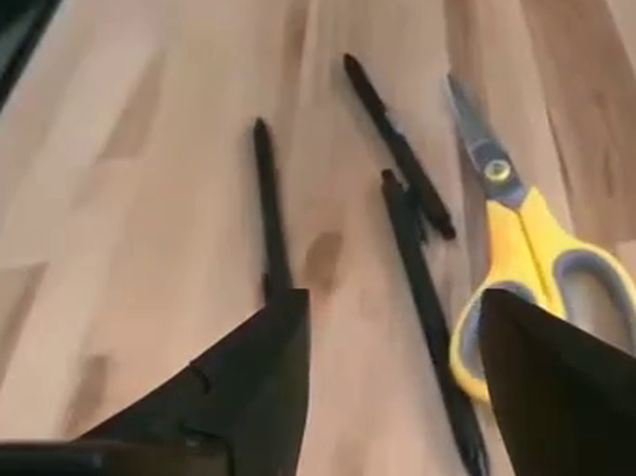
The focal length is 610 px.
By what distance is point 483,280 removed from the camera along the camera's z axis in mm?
244

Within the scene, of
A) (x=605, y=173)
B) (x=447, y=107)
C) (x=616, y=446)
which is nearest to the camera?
(x=616, y=446)

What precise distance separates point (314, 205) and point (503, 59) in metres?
0.128

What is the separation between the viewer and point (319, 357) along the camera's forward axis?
0.812ft

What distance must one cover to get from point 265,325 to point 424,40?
28.9cm

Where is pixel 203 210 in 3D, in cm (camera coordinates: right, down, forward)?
(-5.8, -1.4, 31.5)

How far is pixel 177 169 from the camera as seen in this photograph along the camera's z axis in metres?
0.340

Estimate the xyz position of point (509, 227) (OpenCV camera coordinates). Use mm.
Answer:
(77, -4, 242)

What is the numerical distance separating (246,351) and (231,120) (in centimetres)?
28.5

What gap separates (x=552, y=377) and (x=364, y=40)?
31.1cm

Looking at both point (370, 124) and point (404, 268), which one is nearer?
point (404, 268)

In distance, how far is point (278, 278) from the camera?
272mm

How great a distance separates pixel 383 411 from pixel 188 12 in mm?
331

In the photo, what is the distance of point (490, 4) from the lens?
1.122 ft

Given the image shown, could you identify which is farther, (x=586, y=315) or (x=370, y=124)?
(x=370, y=124)

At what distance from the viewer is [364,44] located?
0.354 meters

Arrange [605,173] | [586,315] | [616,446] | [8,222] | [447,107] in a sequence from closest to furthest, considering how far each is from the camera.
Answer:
[616,446] < [586,315] < [605,173] < [447,107] < [8,222]

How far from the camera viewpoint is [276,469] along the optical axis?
0.080 m

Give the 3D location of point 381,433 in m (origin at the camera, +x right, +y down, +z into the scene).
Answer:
(0.023, 0.070, 0.222)

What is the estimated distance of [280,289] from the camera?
26.9 centimetres

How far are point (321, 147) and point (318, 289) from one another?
86 millimetres

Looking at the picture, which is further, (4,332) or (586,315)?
(4,332)

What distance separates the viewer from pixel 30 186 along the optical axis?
0.372 metres
